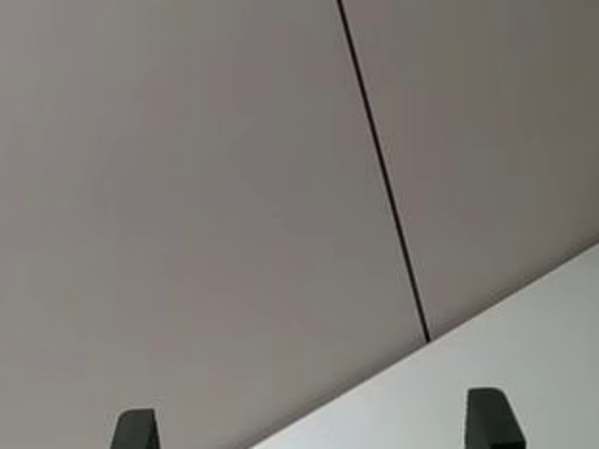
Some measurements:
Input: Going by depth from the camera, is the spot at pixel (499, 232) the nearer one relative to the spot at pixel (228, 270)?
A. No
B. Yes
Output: A
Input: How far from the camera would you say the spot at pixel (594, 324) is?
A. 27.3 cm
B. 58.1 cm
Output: B
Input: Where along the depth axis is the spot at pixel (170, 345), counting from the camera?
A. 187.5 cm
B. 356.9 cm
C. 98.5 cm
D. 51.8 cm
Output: D
